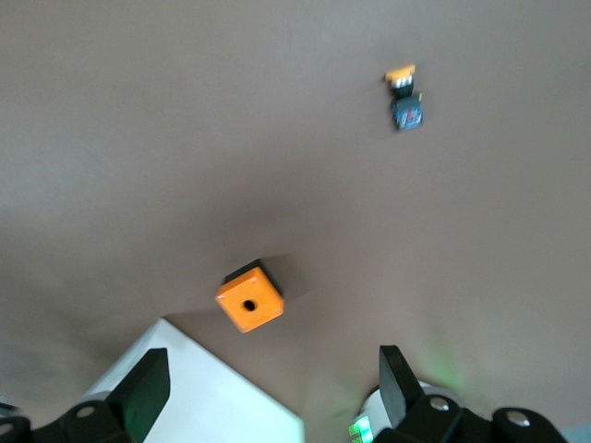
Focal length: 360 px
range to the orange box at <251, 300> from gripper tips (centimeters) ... 40.4
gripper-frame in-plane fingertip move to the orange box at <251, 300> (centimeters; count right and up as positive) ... (-5.7, -10.7)
